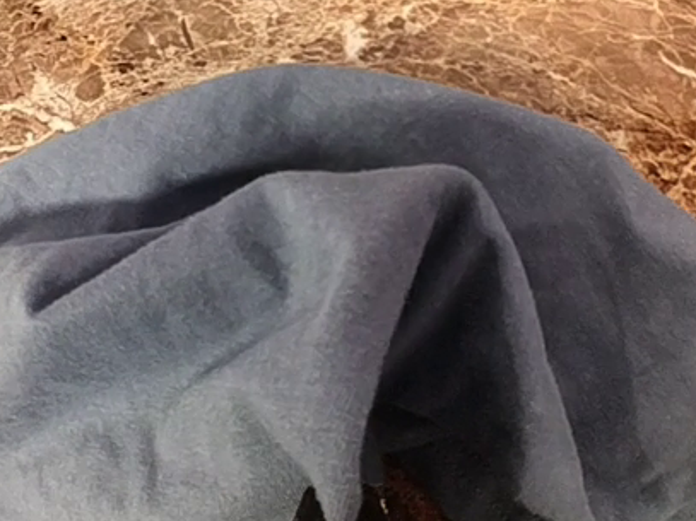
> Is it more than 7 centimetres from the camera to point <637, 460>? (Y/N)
Y
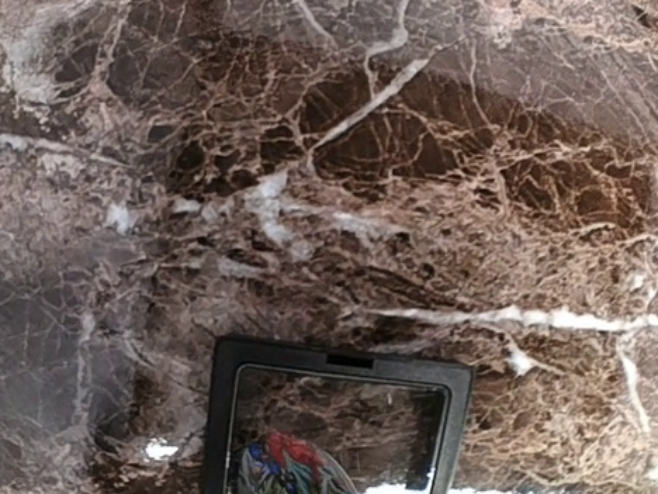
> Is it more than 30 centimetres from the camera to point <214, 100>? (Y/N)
N
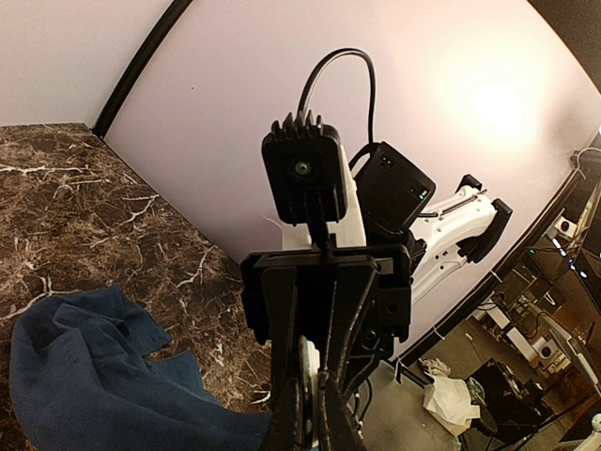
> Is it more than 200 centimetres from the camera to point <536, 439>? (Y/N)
Y
